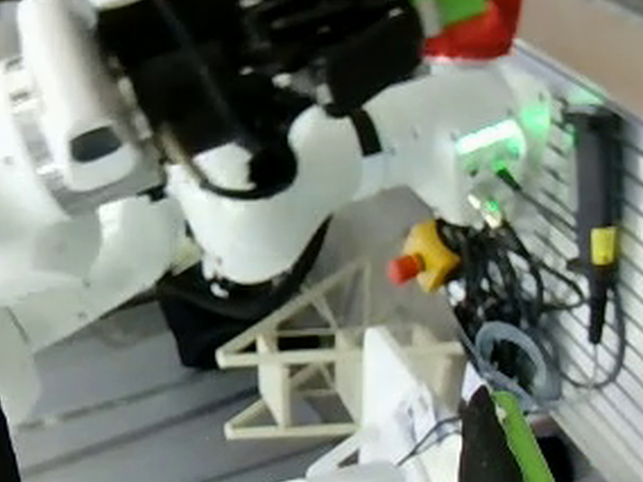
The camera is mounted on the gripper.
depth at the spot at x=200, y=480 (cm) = 348.8
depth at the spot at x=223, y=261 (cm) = 81.4
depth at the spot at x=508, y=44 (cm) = 41.2
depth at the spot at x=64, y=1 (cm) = 33.0
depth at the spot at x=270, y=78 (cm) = 36.8
